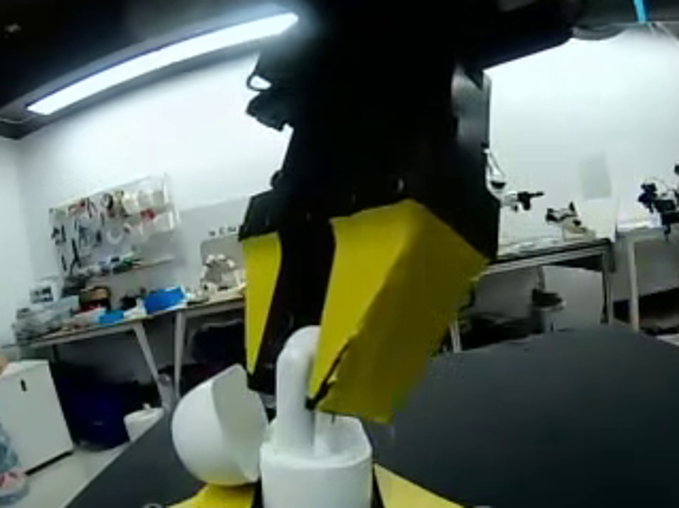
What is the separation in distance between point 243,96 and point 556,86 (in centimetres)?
229.1

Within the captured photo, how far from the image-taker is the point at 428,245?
0.245ft

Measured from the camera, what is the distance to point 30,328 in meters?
2.646

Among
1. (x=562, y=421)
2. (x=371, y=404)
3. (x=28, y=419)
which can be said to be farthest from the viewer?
(x=28, y=419)

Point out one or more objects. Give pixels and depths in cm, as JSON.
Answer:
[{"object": "white earbud", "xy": [294, 379], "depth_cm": 8.1}]

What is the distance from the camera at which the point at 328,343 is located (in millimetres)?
77

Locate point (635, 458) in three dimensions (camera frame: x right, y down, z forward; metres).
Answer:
(0.225, 0.146, 0.258)

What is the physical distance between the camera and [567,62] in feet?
9.360

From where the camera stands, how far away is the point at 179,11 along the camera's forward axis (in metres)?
2.682

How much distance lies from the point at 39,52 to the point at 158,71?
102.7 cm

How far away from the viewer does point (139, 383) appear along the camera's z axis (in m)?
2.751

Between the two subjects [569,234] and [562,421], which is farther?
[569,234]

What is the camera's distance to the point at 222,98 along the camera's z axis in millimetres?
3153

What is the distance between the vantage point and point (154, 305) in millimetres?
2728

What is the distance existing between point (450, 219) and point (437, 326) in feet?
0.066

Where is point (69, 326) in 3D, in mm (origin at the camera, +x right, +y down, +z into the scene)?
(-1901, 469, 2724)

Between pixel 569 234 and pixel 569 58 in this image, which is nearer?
pixel 569 234

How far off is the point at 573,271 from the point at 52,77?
4.049m
